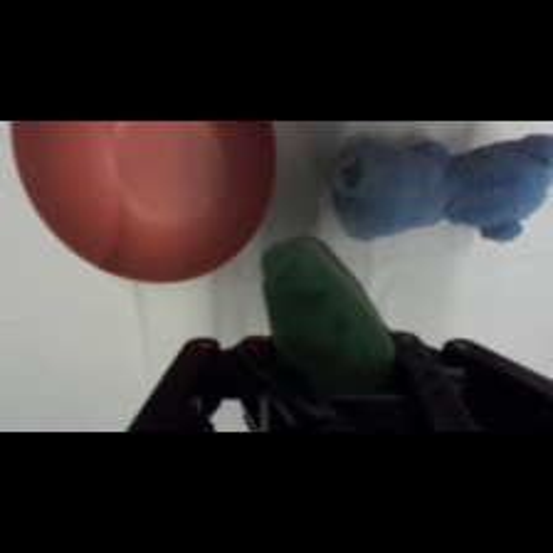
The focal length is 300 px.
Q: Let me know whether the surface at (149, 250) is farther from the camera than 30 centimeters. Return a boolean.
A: false
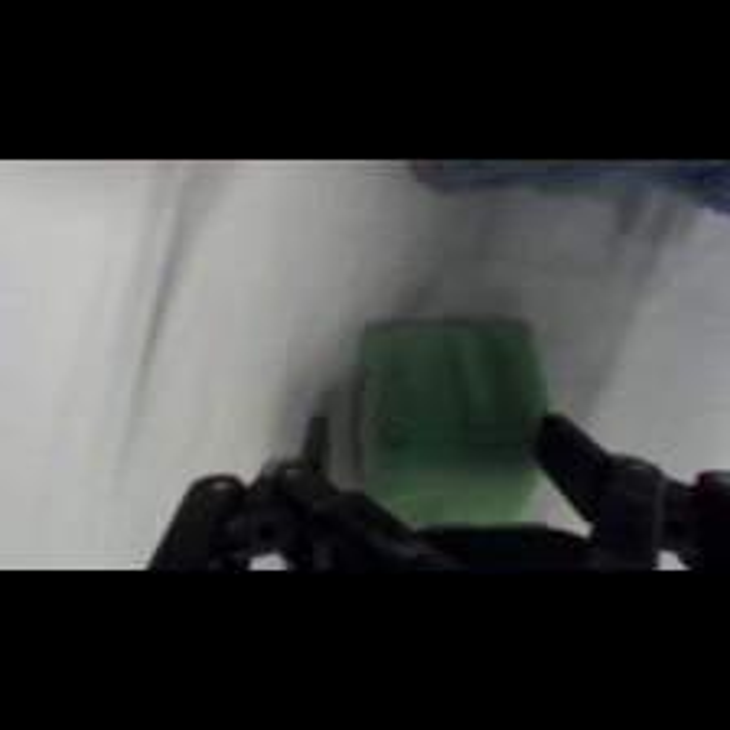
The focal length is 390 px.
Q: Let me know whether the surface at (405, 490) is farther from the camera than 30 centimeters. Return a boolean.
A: false
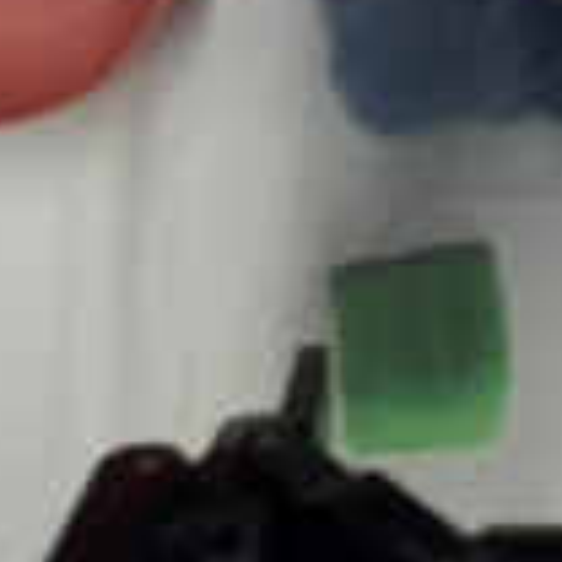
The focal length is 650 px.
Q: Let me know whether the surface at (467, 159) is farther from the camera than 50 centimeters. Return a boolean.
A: false
